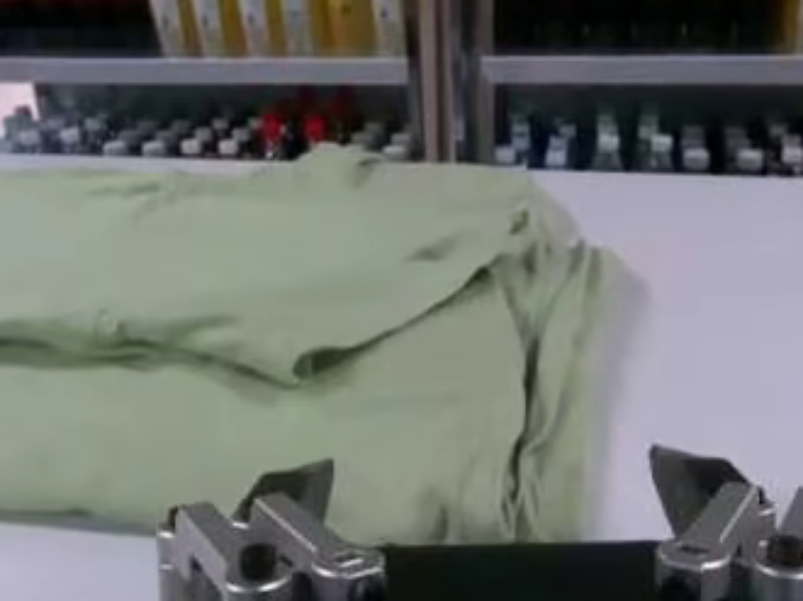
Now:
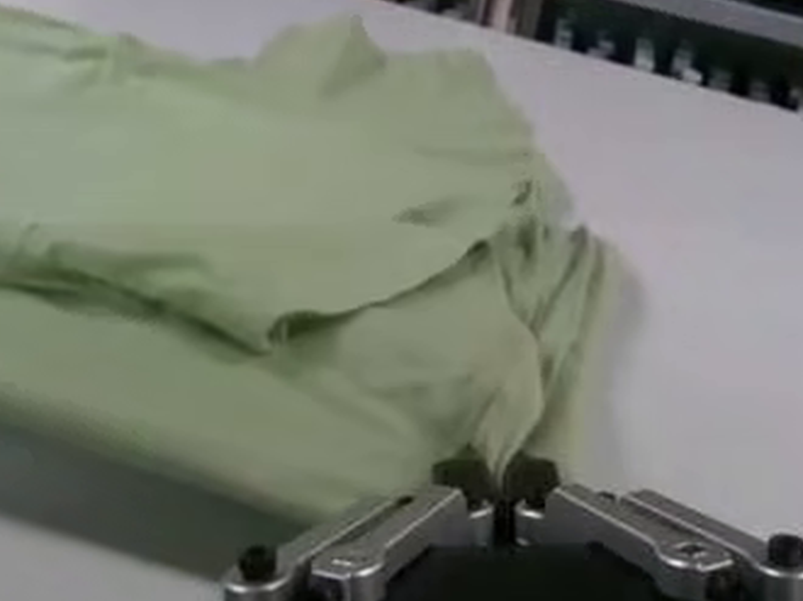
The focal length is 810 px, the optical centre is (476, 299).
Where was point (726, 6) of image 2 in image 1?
[678, 62]
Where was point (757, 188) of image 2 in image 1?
[743, 292]
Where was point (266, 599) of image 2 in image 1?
on the gripper
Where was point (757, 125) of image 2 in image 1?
[728, 203]
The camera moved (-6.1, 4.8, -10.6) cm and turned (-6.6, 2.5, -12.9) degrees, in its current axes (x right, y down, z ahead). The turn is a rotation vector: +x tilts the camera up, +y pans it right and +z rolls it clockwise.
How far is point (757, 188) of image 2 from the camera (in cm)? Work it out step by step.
In image 1: (743, 292)
Lens distortion: small
Without the rotation = (743, 292) rotated by (6.6, -2.5, 12.9) degrees = (711, 255)
Disparity in y = 255 - 188 = 67 px
Pixels from centre = 255 - 299 = -44 px
Depth = (focal length * move down - pixels from centre * move ahead) / disparity = (810 * 4.8 - (-44) * (-10.6)) / 67 = (3888 - 466.4) / 67 = 3421.6 / 67 = 51.1 cm
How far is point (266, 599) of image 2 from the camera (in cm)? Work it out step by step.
In image 1: it moves with the camera, so can't triangulate
Estimated depth ≈ 15.1 cm
